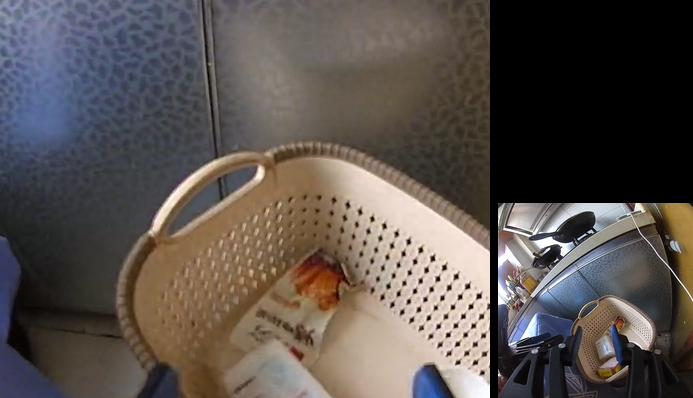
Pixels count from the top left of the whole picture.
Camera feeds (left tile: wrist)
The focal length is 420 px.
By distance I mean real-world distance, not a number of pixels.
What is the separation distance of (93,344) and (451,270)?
0.77 m

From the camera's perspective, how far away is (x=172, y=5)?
12.81 inches

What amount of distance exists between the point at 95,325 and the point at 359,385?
0.68 m

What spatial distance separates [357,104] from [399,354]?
0.24 m

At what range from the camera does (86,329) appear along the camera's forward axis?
0.85m

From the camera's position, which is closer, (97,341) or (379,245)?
(379,245)

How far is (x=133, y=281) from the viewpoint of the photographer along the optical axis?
10.15 inches

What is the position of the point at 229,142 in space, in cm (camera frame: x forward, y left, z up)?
(43.1, 1.7, 5.9)

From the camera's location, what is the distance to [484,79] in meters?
0.33

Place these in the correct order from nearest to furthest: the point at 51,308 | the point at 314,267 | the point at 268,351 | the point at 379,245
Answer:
the point at 268,351 → the point at 379,245 → the point at 314,267 → the point at 51,308

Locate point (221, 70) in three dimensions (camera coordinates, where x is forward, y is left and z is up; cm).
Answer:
(37.0, 2.3, 11.8)

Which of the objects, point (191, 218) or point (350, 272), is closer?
point (191, 218)

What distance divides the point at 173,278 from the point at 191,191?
6.7cm

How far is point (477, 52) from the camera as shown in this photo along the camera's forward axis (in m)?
0.31

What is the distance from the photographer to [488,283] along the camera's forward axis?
10.73 inches

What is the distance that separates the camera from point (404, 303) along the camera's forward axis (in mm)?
357

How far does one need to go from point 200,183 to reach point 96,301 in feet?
1.79

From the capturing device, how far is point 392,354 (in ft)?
1.14

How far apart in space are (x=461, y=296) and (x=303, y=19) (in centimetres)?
26.4

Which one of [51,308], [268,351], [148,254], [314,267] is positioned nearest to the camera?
[148,254]

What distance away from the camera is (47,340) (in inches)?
32.86

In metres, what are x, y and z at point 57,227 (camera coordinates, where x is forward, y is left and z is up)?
(0.572, 0.277, -0.033)
